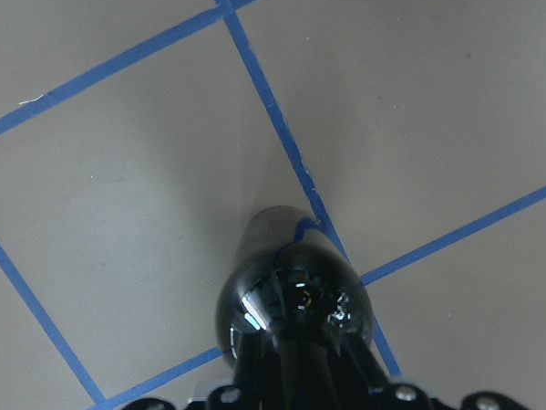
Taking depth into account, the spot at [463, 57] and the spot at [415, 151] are 8 centimeters apart.
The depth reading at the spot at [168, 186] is 33 centimeters.
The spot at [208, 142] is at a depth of 32 centimeters.
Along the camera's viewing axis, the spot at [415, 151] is 33 centimeters out.
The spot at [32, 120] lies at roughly 31 centimeters from the camera.
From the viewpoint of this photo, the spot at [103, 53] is 30 centimeters away.
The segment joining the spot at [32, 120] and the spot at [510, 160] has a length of 37 centimeters.
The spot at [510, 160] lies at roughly 34 centimeters from the camera.
